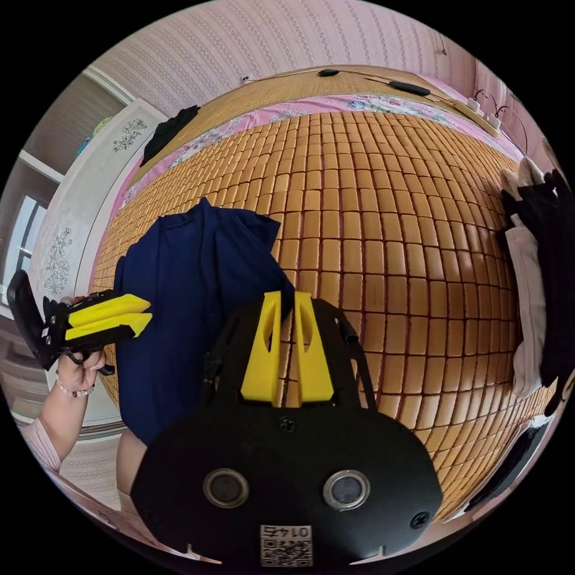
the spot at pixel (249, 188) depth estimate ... 269 mm
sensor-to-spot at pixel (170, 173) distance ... 445 mm
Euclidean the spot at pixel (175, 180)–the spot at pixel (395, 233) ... 640 mm
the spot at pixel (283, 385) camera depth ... 183 mm
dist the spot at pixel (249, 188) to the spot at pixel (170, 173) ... 494 mm
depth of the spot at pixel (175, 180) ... 410 mm
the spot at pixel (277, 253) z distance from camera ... 224 mm
